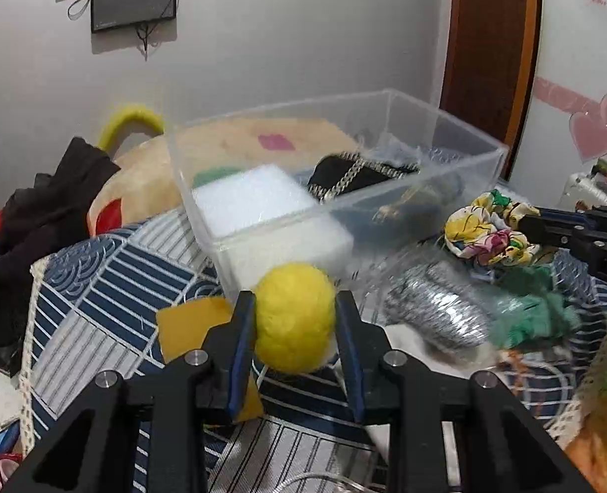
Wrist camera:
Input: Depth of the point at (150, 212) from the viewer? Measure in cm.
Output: 48.0cm
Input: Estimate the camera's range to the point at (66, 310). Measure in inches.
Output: 6.8in
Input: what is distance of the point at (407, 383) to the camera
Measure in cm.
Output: 6.7cm
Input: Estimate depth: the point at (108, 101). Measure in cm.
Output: 108.4cm
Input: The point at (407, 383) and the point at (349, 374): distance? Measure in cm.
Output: 1.9cm
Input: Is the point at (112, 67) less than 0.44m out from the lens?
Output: no
